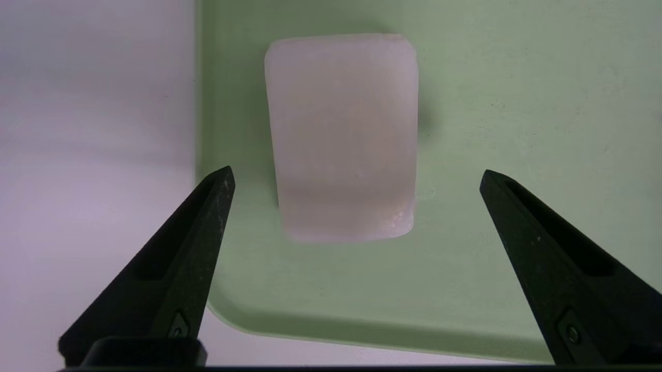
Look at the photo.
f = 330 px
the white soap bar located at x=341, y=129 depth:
0.13 m
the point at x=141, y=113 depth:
0.16 m
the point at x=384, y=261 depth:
0.18 m
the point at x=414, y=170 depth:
0.14 m
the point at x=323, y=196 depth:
0.14 m
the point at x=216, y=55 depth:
0.15 m
